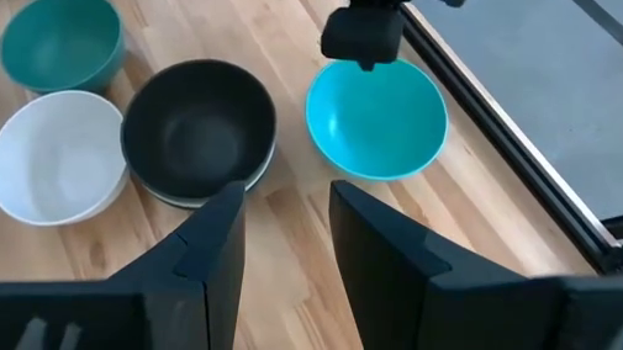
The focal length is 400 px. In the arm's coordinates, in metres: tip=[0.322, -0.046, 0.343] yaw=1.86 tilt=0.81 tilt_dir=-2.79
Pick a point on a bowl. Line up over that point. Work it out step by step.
Bowl: at (376, 118)
Spot straight below the gripper: (284, 292)
Error right in the picture ≈ 0.116 m
Error up in the picture ≈ 0.195 m
Picture right, in the arm's axes = (cos(yaw), sin(yaw)) = (cos(1.86), sin(1.86)) = (-0.285, 0.958)
Picture up, in the arm's axes = (-sin(yaw), cos(yaw)) = (-0.958, -0.285)
Move = error right × picture right + error up × picture up = 0.116 × (-0.285, 0.958) + 0.195 × (-0.958, -0.285) = (-0.220, 0.056) m
New position = tip + move = (0.322, -0.046) + (-0.220, 0.056) = (0.102, 0.010) m
Length of the move = √((-0.220)² + 0.056²) = 0.227 m
Already lined up (within 0.02 m)? 0.227 ≥ 0.02, so no
